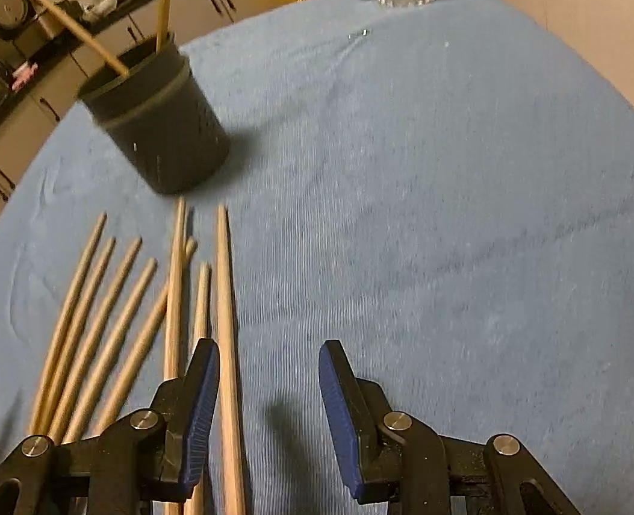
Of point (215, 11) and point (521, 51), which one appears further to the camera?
point (215, 11)

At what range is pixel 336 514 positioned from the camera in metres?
0.12

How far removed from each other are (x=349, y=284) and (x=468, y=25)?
11.70 inches

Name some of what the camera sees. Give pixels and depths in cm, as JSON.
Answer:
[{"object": "blue cloth", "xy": [424, 175], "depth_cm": 19.8}, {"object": "dark grey utensil cup", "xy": [162, 127], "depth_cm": 21.0}]

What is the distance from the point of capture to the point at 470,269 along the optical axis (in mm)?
159

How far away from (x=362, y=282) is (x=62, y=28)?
1.73 metres

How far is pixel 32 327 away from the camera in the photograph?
0.22 meters

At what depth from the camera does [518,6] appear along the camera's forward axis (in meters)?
0.47

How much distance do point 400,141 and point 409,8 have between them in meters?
0.25

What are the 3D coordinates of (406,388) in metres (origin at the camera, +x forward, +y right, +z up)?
(0.138, 0.036, -0.051)

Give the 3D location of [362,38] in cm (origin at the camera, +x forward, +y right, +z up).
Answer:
(32.0, 5.1, 21.5)

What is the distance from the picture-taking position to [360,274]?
6.86 inches

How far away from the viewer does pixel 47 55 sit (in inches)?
43.88

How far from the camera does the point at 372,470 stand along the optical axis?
70mm

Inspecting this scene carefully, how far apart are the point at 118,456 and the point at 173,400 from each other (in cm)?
2.5

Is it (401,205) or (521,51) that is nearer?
(401,205)

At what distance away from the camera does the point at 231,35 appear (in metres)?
0.44

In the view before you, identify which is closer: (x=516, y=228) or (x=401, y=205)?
(x=516, y=228)
